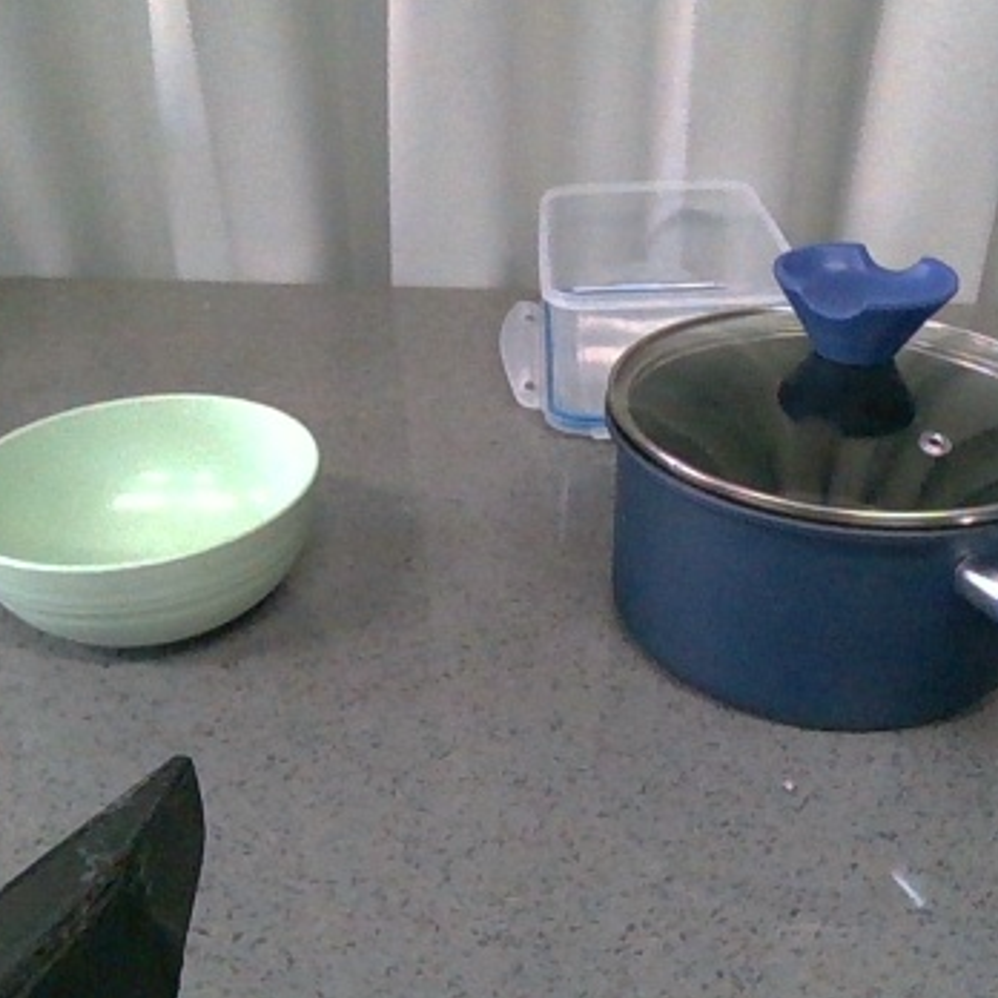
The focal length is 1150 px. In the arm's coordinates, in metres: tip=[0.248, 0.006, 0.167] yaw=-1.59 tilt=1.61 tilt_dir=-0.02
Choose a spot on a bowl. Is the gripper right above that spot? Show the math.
Bowl: at (136, 520)
Where the gripper would land: below the picture
Error right in the picture ≈ -0.189 m
Error up in the picture ≈ 0.354 m
Picture right, in the arm's axes = (cos(yaw), sin(yaw)) = (cos(-1.59), sin(-1.59)) = (-0.019, -1.000)
Picture up, in the arm's axes = (-sin(yaw), cos(yaw)) = (1.000, -0.019)
Move = error right × picture right + error up × picture up = -0.189 × (-0.019, -1.000) + 0.354 × (1.000, -0.019) = (0.358, 0.182) m
Target = tip + move = (0.248, 0.006) + (0.358, 0.182) = (0.606, 0.188) m
Distance to move = √(0.358² + 0.182²) = 0.402 m
Lined up (within 0.02 m)? 0.402 ≥ 0.02, so no
